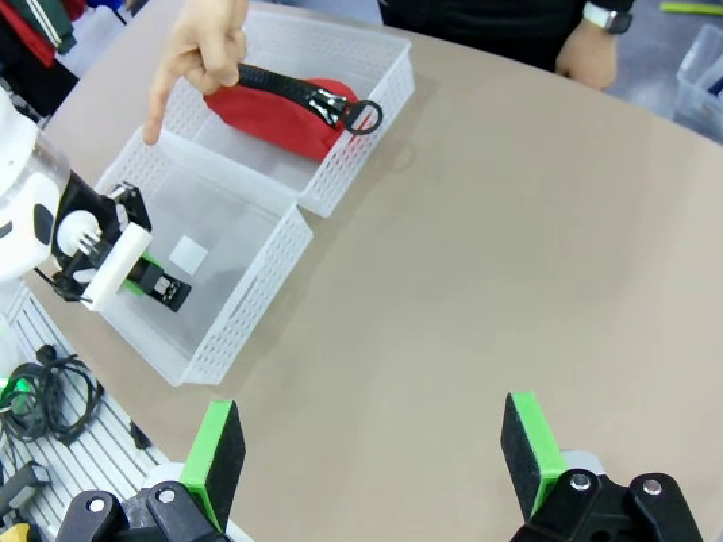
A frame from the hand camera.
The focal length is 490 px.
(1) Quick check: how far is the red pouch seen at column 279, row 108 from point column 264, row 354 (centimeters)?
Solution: 26.3 centimeters.
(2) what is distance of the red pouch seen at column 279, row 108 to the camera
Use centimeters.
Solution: 51.0 centimeters.
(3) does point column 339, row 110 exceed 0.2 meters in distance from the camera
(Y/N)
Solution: Y.
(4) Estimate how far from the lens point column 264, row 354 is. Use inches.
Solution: 19.6 inches.
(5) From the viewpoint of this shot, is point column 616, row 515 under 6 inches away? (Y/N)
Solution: Y.
